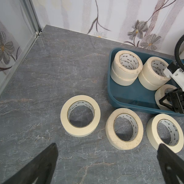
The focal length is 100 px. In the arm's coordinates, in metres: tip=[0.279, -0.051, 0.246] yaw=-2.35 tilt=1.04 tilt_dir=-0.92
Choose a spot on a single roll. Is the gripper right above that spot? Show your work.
Single roll: at (163, 89)
Spot straight below the gripper: (88, 155)
Gap right in the image ≈ 0.278 m
Gap up in the image ≈ 0.210 m
Image right, in the arm's axes = (cos(yaw), sin(yaw)) = (cos(-2.35), sin(-2.35)) = (-0.703, -0.711)
Image up, in the arm's axes = (-sin(yaw), cos(yaw)) = (0.711, -0.703)
Move = gap right × image right + gap up × image up = 0.278 × (-0.703, -0.711) + 0.210 × (0.711, -0.703) = (-0.046, -0.345) m
Goal = tip + move = (0.279, -0.051) + (-0.046, -0.345) = (0.233, -0.396) m
Length of the move = √((-0.046)² + (-0.345)²) = 0.348 m
Lined up (within 0.02 m)? 0.348 ≥ 0.02, so no
